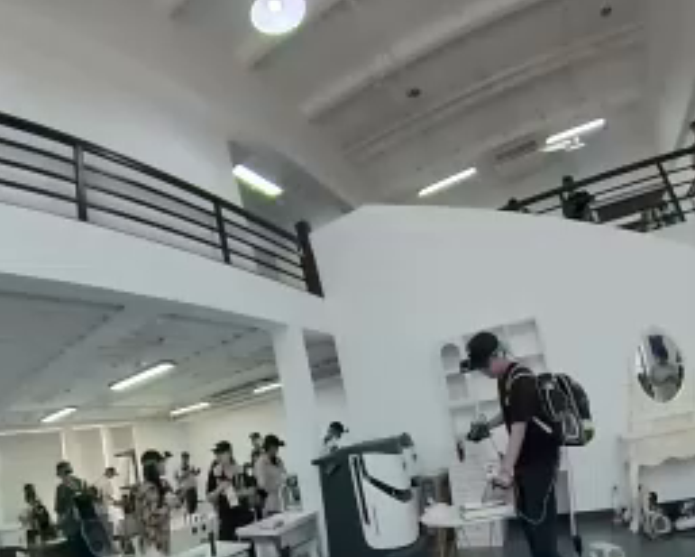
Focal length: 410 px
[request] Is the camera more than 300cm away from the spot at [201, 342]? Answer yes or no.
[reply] yes
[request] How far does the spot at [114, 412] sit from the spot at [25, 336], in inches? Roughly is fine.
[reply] ~109in
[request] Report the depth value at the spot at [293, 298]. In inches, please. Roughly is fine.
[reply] ~165in
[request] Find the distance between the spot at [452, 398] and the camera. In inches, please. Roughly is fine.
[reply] ~154in
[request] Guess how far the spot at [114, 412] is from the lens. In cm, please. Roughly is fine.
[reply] ~501cm
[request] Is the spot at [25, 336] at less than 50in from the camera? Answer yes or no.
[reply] no
